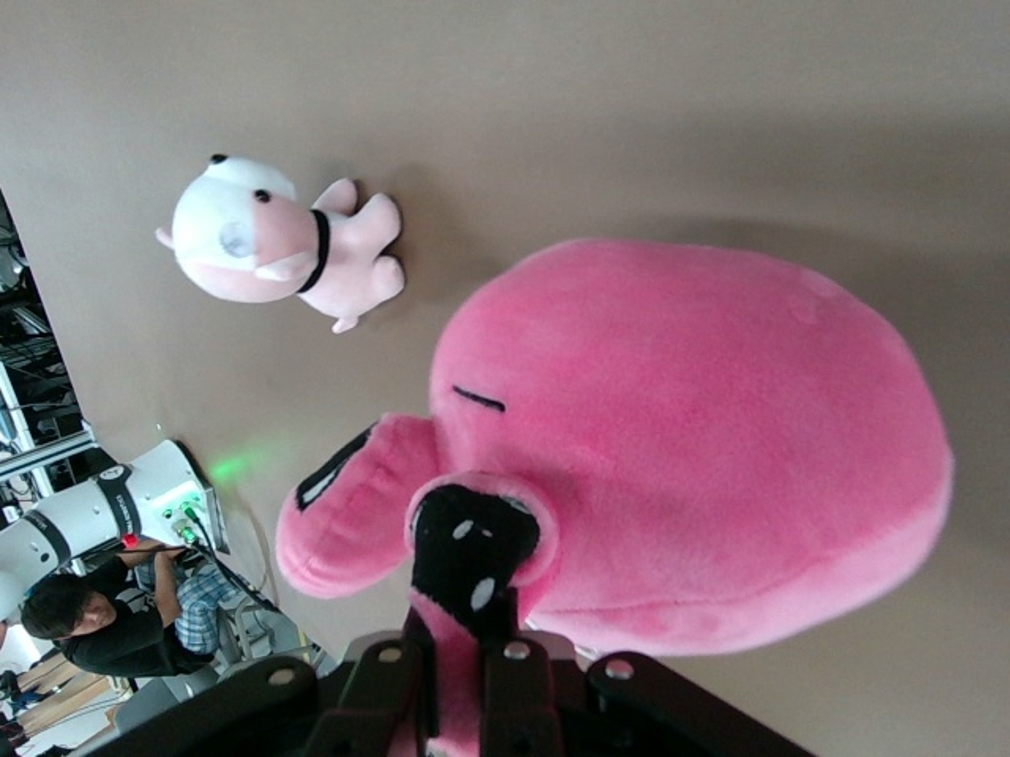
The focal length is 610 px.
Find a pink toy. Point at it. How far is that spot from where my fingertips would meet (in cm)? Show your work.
Where the fingertips would meet: at (468, 603), depth: about 16.4 cm
Pink toy: at (682, 442), depth: about 16.2 cm
Forward = object depth - fingertip depth = 16.2 - 16.4 = -0.2 cm
Right of the fingertips: about 5.7 cm
Down from the fingertips: about -4.3 cm
Distance = sqrt(forward^2 + right^2 + down^2) = sqrt((-0.2)^2 + 5.7^2 + (-4.3)^2) = 7.1 cm
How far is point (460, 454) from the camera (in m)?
0.172
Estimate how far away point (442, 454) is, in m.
0.178
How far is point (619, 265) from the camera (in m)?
0.197
